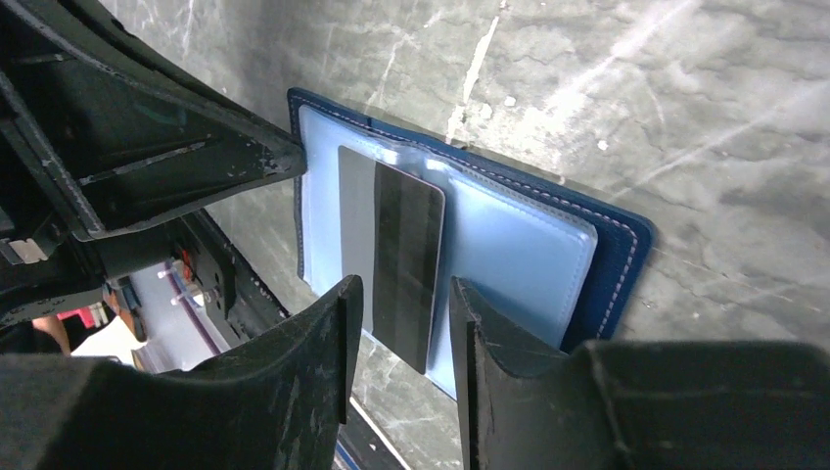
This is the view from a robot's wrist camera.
Prompt: Which side of the card holder at <548, 249> would you tap to send it away from the middle of the picture, left or right?
Response: Left

Prompt: To hold on to the grained navy cover at <623, 227> for as long as possible while panning, which way should the camera go, right or left?
Response: Right

